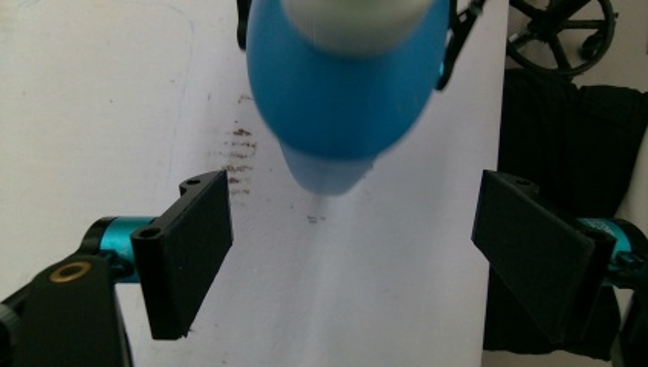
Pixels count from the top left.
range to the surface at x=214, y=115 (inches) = 12.3
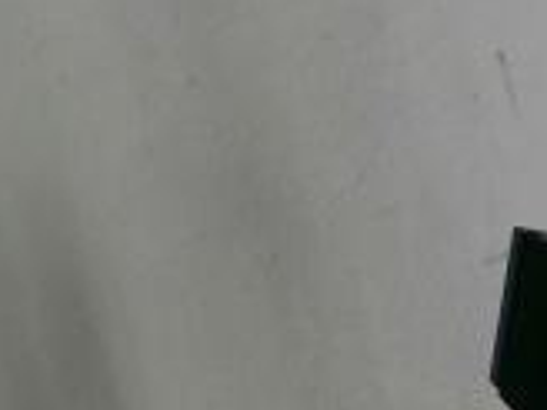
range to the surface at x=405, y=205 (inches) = 6.7
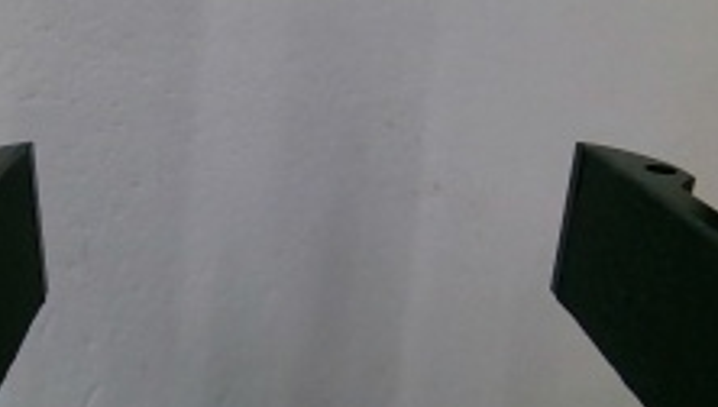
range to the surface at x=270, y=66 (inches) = 7.2
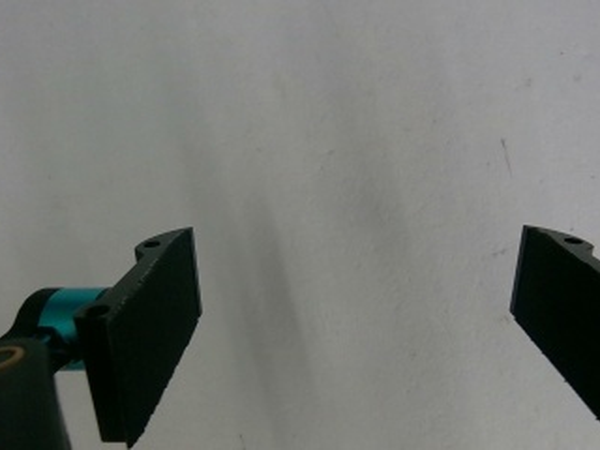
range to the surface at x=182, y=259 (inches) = 3.9
